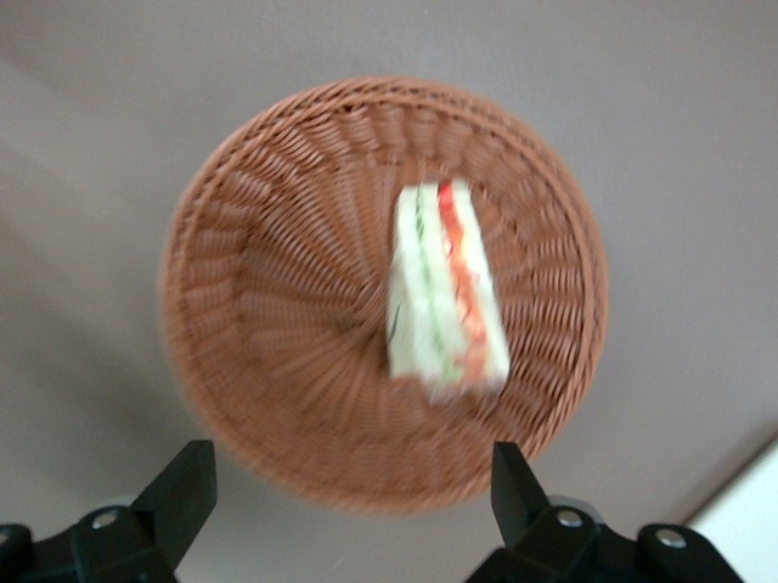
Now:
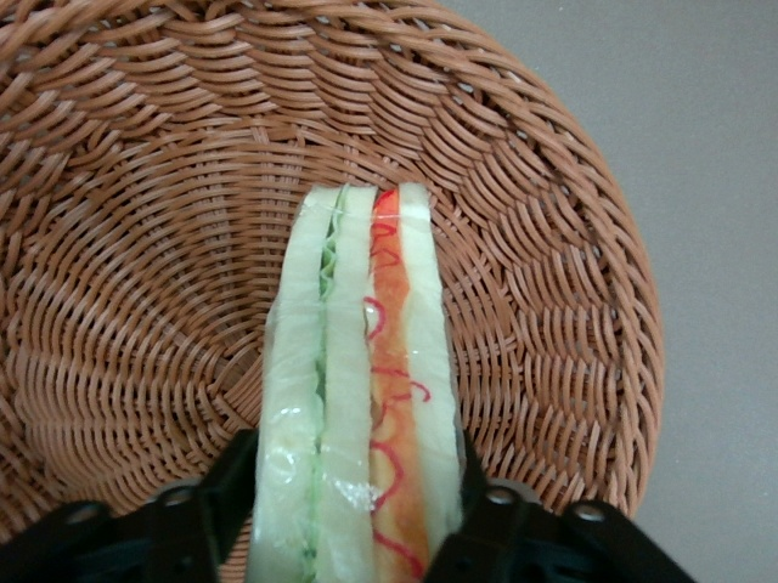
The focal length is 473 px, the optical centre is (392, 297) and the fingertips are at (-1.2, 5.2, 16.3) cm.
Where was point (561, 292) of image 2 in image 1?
[547, 232]
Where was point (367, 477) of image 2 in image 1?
[457, 309]
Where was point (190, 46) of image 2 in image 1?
[340, 124]
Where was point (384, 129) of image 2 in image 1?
[440, 152]
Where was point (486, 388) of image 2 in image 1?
[512, 298]
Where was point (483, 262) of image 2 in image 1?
[503, 220]
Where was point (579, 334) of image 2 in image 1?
[559, 255]
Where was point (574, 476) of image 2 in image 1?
[565, 339]
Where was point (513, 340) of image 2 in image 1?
[525, 267]
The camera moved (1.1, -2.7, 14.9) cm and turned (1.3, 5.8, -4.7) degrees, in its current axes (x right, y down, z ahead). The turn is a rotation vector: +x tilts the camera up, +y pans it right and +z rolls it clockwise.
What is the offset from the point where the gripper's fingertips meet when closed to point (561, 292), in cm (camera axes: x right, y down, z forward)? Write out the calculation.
Match in image 1: (547, 232)
Lens distortion: small
Corrected for the turn = (547, 232) rotated by (-1.3, -5.8, 4.7) degrees = (499, 255)
Parallax in x = 499 - 561 = -62 px
Pixels from centre = 499 - 392 = 107 px
Depth = (focal length · move right - pixels from centre · move ahead) / parallax = (473 · 1.1 - 107 · 14.9) / (-62) = (520.3 - 1594.3) / (-62) = -1074 / (-62) = 17.3 cm
Right of the camera = (x - centre x) · depth / focal length = (561 - 392) · 17.3 / 473 = 6.2 cm
Down from the camera = (y - centre y) · depth / focal length = (292 - 297) · 17.3 / 473 = -0.2 cm
From the fingertips = (right, down, depth) - fingertips = (6.2, -0.2, 17.3) - (-1.2, 5.2, 16.3) = (7.4, -5.4, 1.0) cm
Between the fingers? no
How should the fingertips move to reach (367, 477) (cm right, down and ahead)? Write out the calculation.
Match in image 1: (457, 309)
Lens distortion: small
Corrected for the turn = (457, 309) rotated by (-1.3, -5.8, 4.7) degrees = (407, 323)
Parallax in y = 323 - 477 = -154 px
Pixels from centre = 323 - 297 = 26 px
Depth = (focal length · move down - pixels from centre · move ahead) / parallax = (473 · (-2.7) - 26 · 14.9) / (-154) = (-1277.1 - 387.4) / (-154) = -1664.5 / (-154) = 10.8 cm
Right of the camera = (x - centre x) · depth / focal length = (367 - 392) · 10.8 / 473 = -0.6 cm
Down from the camera = (y - centre y) · depth / focal length = (477 - 297) · 10.8 / 473 = 4.1 cm
From the fingertips = (right, down, depth) - fingertips = (-0.6, 4.1, 10.8) - (-1.2, 5.2, 16.3) = (0.6, -1.1, -5.5) cm
Between the fingers? no
